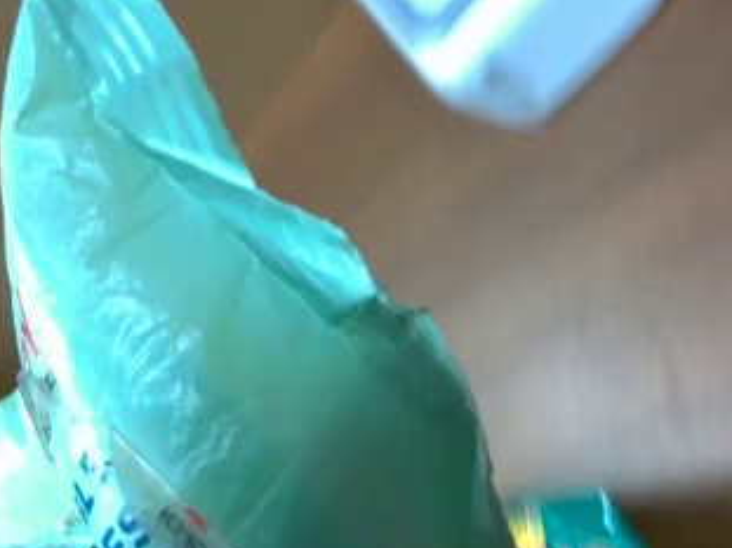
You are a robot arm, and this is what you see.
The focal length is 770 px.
**Question:** How far is the spot at pixel (x=704, y=309) from where the picture was taken (cm)? Digits only.
**Answer:** 31.4

**Question:** Where along the depth axis is the spot at pixel (x=653, y=426), counting from the camera (cm)? Digits only.
**Answer:** 32.8

**Question:** Depth ordering question: the spot at pixel (x=288, y=478) in front of the spot at pixel (x=709, y=17) relative to the camera? Write 1 for yes and 0 for no.
**Answer:** 1

**Question:** Could you work out the distance between the spot at pixel (x=288, y=478) and the spot at pixel (x=653, y=426) (cm)? Digits only.
**Answer:** 28.9

